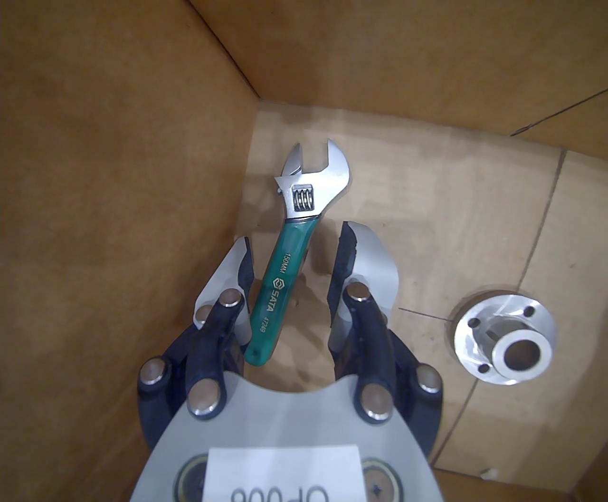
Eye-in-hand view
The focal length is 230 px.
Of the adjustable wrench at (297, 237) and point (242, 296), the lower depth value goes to point (242, 296).
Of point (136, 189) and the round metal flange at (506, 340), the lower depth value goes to point (136, 189).
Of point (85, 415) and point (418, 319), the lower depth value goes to point (85, 415).
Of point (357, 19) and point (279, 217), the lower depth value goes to point (357, 19).
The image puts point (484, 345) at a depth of 5 inches.
